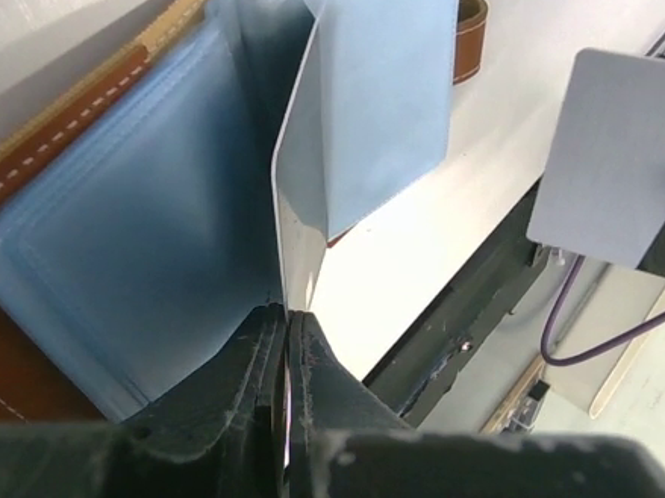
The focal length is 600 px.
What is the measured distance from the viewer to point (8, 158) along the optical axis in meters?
0.093

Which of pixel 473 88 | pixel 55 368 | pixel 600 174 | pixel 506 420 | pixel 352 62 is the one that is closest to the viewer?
pixel 55 368

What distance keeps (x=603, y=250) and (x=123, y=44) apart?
0.510 feet

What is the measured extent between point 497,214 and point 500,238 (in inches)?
1.26

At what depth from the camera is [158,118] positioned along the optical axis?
104 millimetres

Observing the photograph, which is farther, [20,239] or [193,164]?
[193,164]

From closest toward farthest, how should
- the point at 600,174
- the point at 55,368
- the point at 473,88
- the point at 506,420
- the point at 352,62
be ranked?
the point at 55,368 < the point at 352,62 < the point at 600,174 < the point at 473,88 < the point at 506,420

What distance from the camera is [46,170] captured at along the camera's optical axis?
93 millimetres

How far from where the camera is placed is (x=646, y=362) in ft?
7.613

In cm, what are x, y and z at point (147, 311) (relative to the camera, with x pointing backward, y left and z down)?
(-11.8, 3.7, 1.3)

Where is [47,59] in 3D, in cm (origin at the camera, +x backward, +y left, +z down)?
(-9.6, 4.7, -3.2)

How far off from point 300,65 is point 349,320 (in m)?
0.140

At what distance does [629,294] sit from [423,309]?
611 millimetres

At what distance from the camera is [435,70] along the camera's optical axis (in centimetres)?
16.4

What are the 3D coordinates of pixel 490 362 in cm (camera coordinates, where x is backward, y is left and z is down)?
(-53.4, -14.0, 10.1)

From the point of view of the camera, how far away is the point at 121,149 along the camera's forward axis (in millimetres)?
100

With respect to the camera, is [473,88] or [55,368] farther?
[473,88]

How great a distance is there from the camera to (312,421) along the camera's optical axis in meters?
0.078

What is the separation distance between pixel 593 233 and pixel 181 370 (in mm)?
133

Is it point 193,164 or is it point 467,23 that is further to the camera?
point 467,23

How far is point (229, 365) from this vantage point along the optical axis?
0.101 m

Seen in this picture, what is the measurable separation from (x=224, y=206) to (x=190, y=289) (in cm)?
1.9

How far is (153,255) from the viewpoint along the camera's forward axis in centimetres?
11.5
